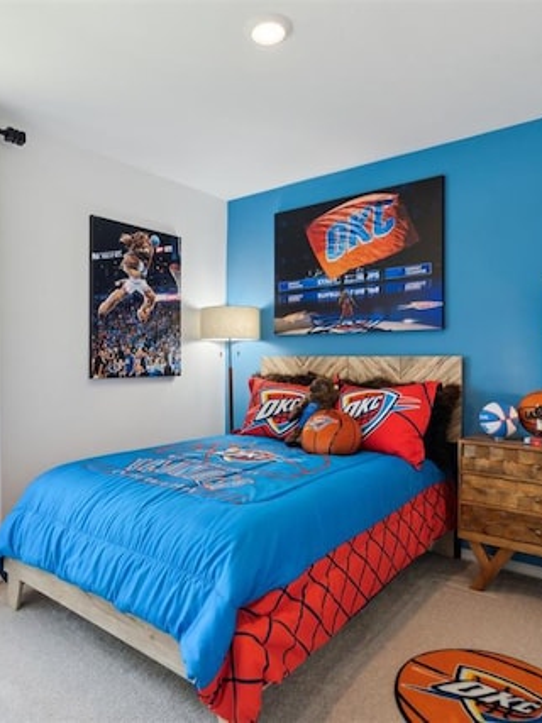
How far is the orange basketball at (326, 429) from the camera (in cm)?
276.2
